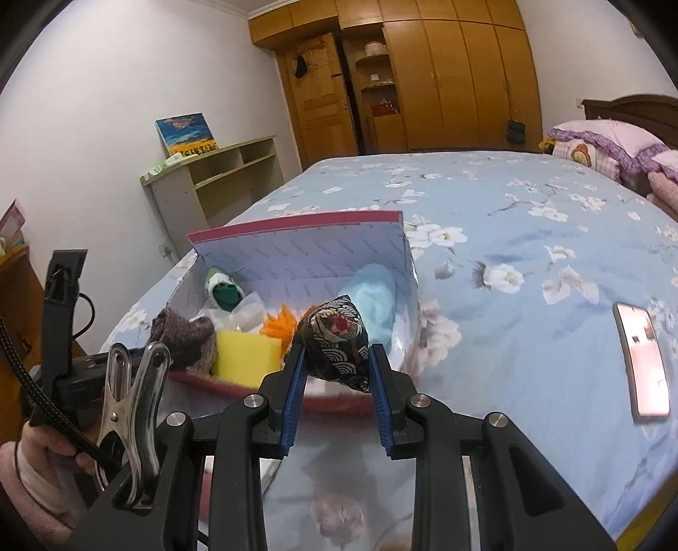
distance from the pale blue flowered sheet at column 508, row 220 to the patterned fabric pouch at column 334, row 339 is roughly 17.7 inches
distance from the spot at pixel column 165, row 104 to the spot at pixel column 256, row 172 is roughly 41.6 inches
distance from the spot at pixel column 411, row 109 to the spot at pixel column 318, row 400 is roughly 112.5 inches
